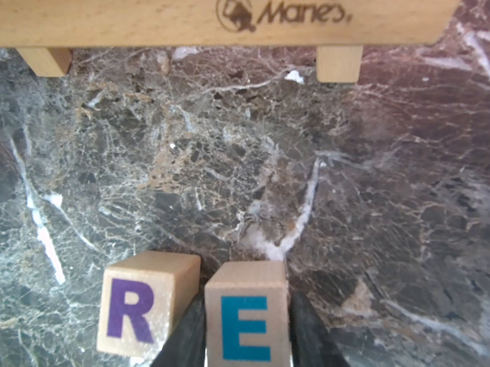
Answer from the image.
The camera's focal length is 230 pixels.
Please say if the light-wood letter block seen at [150, 283] is on the left or right of the tool.
a) right b) left
b
